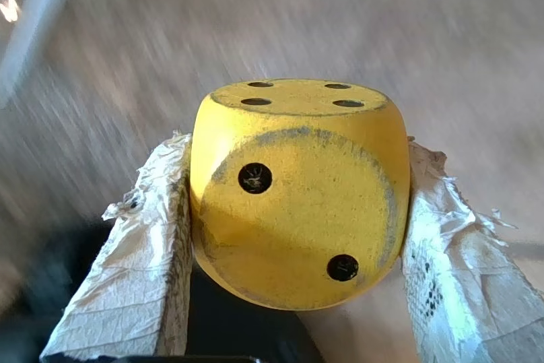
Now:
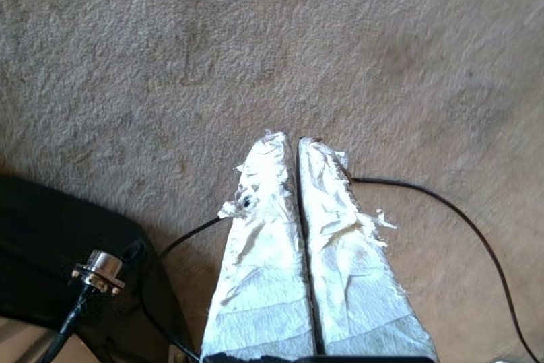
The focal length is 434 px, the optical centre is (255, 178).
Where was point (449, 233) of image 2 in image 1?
out of view
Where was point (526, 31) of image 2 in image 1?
out of view
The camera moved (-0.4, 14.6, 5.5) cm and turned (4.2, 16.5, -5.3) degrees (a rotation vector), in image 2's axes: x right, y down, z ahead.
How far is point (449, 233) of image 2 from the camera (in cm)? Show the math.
Same point in image 1: out of view, so can't triangulate
Depth by eye ≈ 59.0 cm
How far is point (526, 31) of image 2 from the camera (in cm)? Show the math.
Same point in image 1: out of view, so can't triangulate
Depth by eye ≈ 44.4 cm
